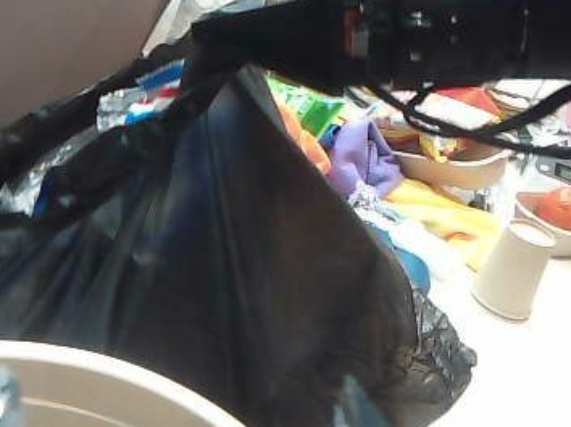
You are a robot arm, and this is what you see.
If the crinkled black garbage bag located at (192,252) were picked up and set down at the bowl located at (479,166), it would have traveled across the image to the right.
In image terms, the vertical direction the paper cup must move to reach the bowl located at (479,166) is up.
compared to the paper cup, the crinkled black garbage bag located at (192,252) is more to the left in this shot.
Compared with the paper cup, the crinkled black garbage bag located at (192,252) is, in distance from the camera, closer.
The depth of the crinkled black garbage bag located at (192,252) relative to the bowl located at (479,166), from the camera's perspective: closer.
